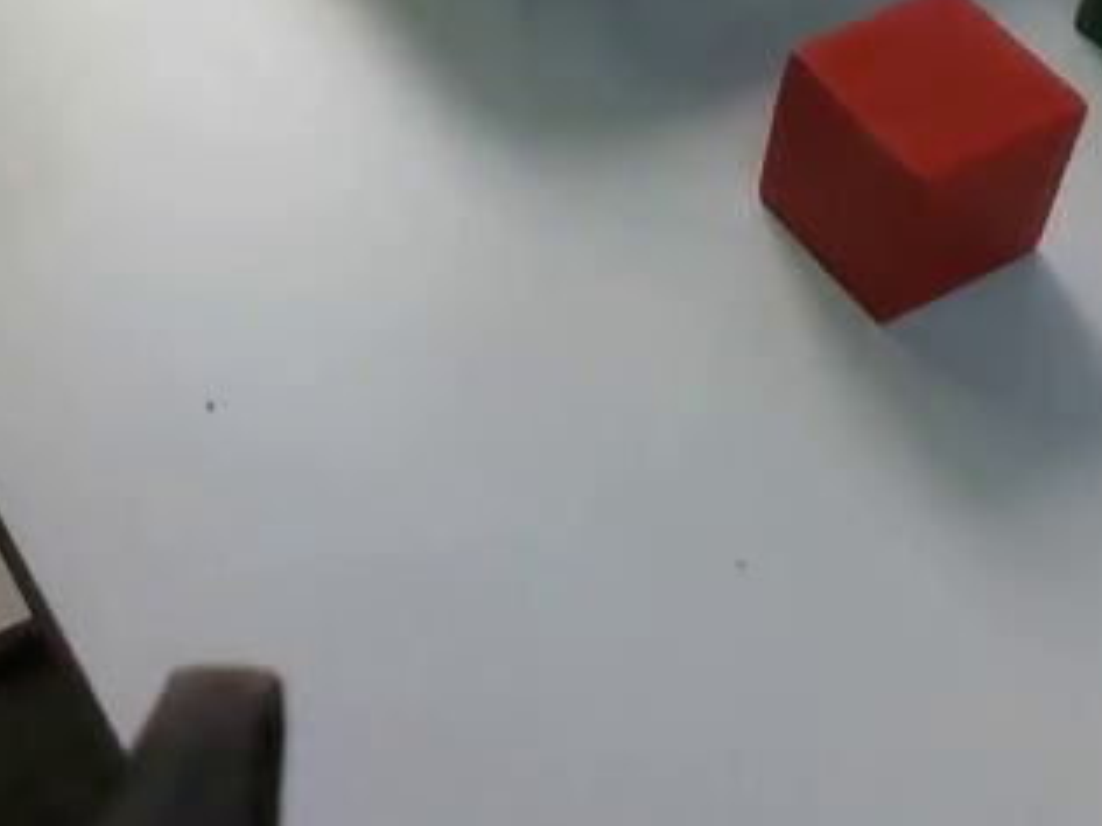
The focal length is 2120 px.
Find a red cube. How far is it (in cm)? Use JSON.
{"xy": [925, 134], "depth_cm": 48.3}
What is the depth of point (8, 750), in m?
1.331
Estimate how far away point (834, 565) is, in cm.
46.3
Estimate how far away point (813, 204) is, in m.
0.515
